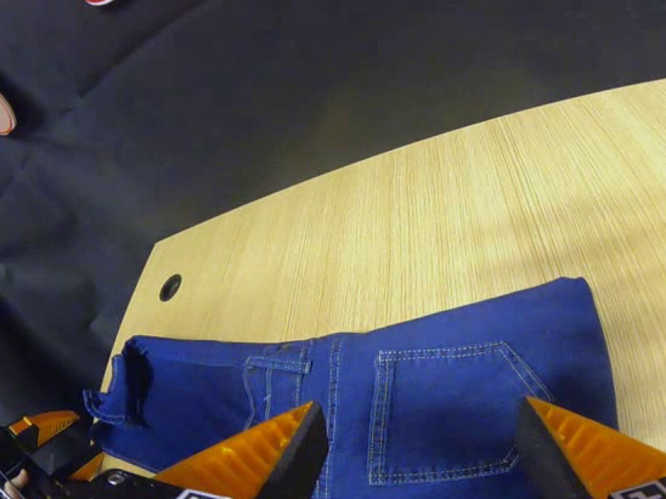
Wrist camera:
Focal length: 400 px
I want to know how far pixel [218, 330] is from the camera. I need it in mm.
Around 476 mm
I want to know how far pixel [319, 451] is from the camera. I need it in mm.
Around 135 mm
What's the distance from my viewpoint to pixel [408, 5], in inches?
Around 11.9 in
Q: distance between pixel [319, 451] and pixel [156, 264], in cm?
Around 68.0 cm
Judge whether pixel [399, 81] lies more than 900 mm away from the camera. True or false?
False
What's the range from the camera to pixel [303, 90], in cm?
Around 41.4 cm
